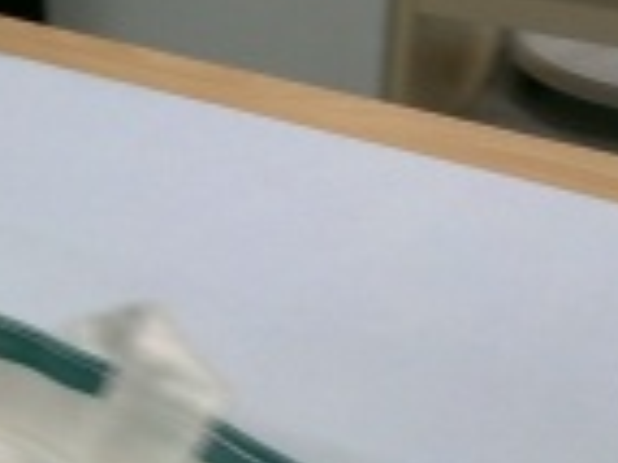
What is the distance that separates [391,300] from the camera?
1.188 feet

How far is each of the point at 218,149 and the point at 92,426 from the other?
0.278 meters

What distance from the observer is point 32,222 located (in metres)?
0.400

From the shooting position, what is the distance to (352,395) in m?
0.314

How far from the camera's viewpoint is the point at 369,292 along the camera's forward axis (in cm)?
36.7

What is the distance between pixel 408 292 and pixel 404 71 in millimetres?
1241

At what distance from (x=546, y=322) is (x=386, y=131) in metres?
0.186

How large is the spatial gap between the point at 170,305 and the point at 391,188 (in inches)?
5.19

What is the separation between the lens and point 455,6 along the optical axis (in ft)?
4.921

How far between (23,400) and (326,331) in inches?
6.19

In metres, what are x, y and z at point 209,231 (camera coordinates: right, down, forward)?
(-0.043, 0.000, 0.399)

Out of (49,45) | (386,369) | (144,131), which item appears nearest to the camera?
(386,369)

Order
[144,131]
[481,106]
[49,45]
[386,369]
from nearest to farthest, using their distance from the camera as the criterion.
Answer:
[386,369], [144,131], [49,45], [481,106]

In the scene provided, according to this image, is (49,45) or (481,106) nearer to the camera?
(49,45)

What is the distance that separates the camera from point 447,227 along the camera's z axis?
41.0 cm

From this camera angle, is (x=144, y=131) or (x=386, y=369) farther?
(x=144, y=131)

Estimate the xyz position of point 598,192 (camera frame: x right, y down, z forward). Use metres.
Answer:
(0.136, -0.018, 0.464)

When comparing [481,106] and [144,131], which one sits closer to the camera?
[144,131]

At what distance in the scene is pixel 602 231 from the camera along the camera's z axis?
0.413 meters

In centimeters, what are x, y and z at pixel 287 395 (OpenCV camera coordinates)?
(-0.8, 5.5, 31.2)

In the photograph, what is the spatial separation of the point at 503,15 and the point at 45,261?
121.7 cm

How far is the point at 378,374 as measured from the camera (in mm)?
325

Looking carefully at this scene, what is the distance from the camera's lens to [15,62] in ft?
1.820
